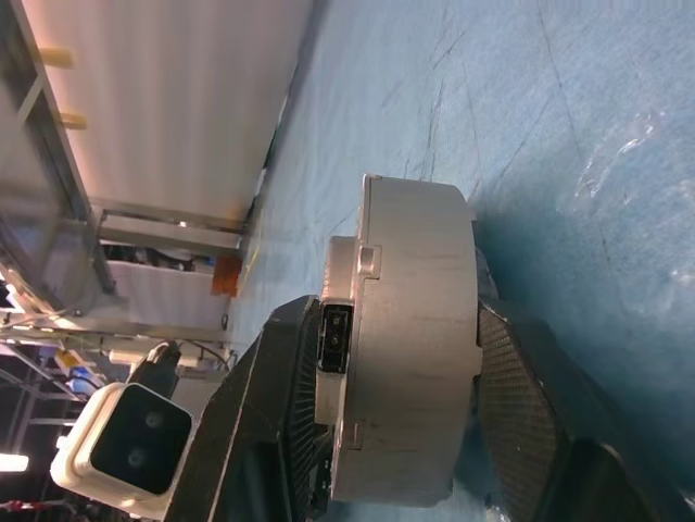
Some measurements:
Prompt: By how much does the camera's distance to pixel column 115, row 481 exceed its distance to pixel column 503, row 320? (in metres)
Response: Close to 0.092m.

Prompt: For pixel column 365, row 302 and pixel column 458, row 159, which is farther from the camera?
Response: Pixel column 458, row 159 is further away.

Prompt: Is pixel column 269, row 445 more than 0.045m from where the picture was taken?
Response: Yes.

